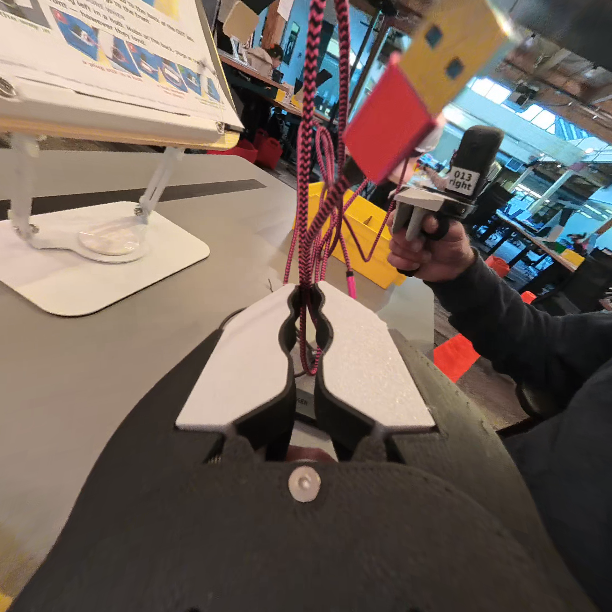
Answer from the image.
Prompt: the depth at pixel column 573, row 360, in centimetres? Round it.
Response: 37

Prompt: Pixel column 509, row 345 or pixel column 248, row 193: which one is nearer the camera?
Response: pixel column 509, row 345

Prompt: What distance separates pixel column 292, row 400 from the camera, in centimetres? Round it.
Response: 8

Prompt: Need depth of pixel column 173, row 576 from the camera. [centimetres] Round it.
Response: 4

